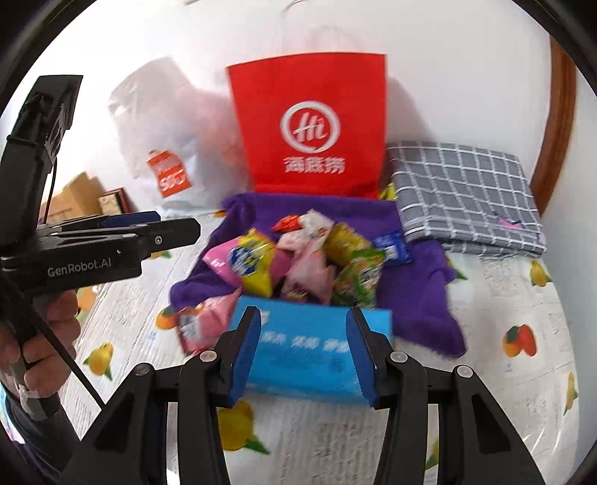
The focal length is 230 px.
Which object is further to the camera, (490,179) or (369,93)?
(490,179)

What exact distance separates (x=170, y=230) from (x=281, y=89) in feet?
0.85

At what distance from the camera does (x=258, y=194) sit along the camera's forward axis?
402mm

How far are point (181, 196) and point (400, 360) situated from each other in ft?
1.45

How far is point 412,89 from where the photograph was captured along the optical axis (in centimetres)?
32.2

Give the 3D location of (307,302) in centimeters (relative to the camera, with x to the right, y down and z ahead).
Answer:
(0.6, 5.9, 27.9)

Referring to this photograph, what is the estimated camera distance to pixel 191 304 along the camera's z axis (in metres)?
0.28

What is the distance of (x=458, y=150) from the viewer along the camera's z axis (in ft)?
1.17

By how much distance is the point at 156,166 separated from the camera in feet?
1.15

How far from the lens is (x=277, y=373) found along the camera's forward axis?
0.18 metres

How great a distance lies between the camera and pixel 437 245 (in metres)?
0.28

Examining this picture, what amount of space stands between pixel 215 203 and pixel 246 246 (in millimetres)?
193

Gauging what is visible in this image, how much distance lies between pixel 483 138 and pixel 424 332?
0.45 meters

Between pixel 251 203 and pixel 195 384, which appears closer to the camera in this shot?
pixel 195 384

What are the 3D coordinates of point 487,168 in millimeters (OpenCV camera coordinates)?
(381, -176, 338)

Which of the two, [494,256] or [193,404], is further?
[494,256]

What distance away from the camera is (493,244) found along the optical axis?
0.921ft
